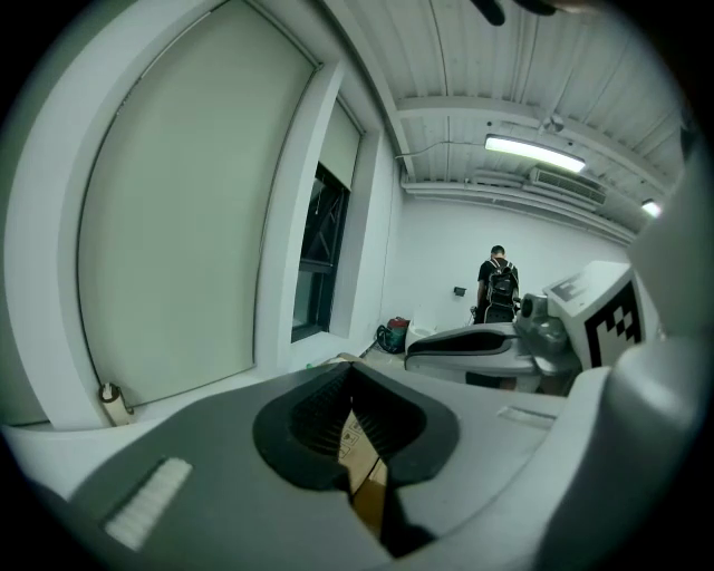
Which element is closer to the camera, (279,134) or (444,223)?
(279,134)

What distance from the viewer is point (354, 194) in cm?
149.5

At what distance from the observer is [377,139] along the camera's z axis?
140.9 cm

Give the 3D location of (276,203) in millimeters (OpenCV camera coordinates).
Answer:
(-395, -413, 766)

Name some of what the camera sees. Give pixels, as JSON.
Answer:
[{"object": "person", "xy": [500, 286]}]

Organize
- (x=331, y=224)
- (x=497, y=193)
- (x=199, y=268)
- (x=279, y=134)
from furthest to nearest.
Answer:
(x=497, y=193), (x=331, y=224), (x=279, y=134), (x=199, y=268)

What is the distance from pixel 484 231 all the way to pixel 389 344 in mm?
2337

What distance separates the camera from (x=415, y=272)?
2.599 metres

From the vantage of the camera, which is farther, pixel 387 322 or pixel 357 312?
pixel 387 322

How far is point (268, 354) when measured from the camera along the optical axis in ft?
2.643

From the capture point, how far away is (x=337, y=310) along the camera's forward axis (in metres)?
1.579

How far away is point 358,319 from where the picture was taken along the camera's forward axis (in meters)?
1.679

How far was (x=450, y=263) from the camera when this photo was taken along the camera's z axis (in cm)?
242.1

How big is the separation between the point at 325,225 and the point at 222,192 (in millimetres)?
1067

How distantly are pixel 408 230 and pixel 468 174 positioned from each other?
1.357 meters

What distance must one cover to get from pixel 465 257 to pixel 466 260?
2.18 inches

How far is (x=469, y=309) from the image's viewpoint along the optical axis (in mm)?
2320

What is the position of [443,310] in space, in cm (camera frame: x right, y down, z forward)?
(141.4, 41.4, 246.3)
